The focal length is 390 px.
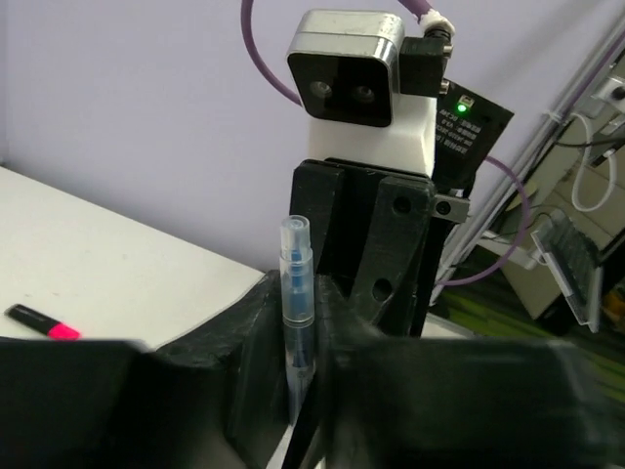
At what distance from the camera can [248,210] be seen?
0.856 m

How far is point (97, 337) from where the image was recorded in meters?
0.585

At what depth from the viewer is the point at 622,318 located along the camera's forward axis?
328.9 cm

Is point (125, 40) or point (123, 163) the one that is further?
point (123, 163)

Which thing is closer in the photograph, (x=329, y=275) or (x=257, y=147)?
(x=329, y=275)

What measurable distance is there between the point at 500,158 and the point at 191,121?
0.612 metres

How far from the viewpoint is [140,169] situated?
834 millimetres

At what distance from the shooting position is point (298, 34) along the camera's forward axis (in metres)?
0.146

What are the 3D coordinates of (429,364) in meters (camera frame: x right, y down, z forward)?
(0.010, 0.011, 0.033)

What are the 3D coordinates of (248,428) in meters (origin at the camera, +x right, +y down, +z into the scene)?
(-0.013, 0.038, 0.076)

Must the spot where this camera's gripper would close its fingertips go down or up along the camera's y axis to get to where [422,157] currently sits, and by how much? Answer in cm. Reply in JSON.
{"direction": "up", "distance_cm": 5.1}

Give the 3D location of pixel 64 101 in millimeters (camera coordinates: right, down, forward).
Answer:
(-509, -281, 779)

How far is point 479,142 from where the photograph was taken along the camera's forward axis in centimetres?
21.3

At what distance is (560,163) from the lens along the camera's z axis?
10.990ft

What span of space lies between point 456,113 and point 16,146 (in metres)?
0.977

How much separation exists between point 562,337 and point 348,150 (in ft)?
11.816

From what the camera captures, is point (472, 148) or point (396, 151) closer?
point (396, 151)

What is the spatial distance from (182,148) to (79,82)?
0.760ft

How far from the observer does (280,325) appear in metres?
0.128

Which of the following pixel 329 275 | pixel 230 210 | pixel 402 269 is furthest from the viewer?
pixel 230 210

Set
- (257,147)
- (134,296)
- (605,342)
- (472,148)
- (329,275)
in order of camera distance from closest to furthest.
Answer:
(329,275) → (472,148) → (134,296) → (257,147) → (605,342)

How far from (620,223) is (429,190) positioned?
3269 millimetres

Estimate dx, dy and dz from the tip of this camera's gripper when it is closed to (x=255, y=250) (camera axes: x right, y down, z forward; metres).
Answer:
(-0.128, 0.013, 0.755)

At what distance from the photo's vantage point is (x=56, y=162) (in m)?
0.848

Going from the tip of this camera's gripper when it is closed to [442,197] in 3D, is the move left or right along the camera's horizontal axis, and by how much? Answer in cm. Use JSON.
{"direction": "right", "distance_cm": 6.0}

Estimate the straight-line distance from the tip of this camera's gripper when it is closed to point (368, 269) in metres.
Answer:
0.029

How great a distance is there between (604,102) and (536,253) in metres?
0.323
